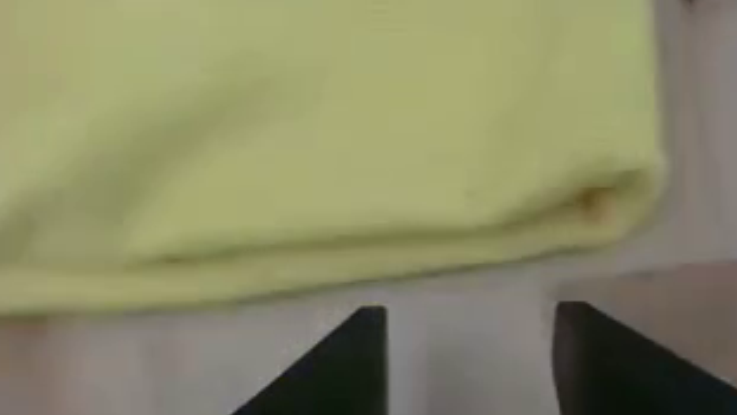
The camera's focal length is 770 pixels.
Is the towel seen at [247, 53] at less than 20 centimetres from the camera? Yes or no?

Yes.

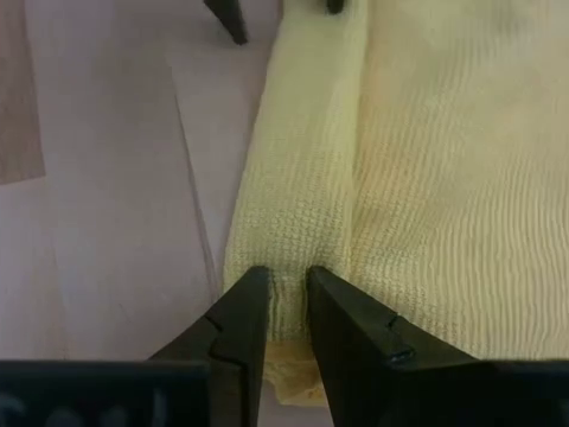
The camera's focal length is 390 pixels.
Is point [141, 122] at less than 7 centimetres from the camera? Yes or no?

No.

